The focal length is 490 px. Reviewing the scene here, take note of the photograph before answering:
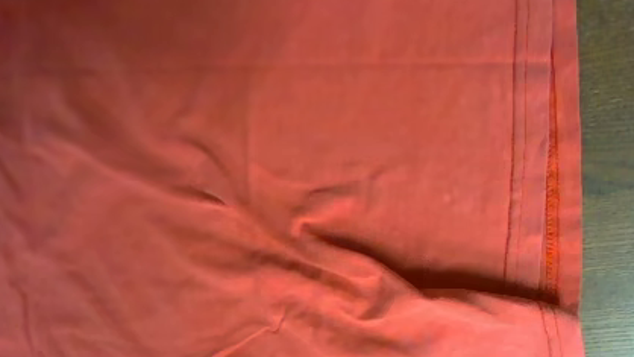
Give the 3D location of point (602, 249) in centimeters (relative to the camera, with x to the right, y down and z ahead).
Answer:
(15.4, 3.8, 24.6)

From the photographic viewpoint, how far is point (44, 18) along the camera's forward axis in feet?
1.148

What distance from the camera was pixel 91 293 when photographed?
1.159 ft

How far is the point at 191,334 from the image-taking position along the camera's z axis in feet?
1.081

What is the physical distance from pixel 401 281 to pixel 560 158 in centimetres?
11.1

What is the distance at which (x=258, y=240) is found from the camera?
30.9 centimetres

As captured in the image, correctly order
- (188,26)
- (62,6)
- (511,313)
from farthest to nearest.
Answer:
(62,6), (188,26), (511,313)

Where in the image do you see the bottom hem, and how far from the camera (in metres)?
(542, 166), 0.254 metres

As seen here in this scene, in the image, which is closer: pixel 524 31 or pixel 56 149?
pixel 524 31

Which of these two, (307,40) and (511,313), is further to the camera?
(307,40)

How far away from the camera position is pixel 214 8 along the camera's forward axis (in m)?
0.310

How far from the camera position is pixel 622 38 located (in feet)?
0.784

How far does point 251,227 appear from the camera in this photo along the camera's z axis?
1.018 ft

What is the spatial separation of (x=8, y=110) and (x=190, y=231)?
0.512 feet

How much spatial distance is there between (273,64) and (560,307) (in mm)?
215

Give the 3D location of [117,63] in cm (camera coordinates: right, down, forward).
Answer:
(-12.5, -7.2, 33.4)

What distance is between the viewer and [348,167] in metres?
0.288

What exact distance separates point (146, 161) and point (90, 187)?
4.7cm
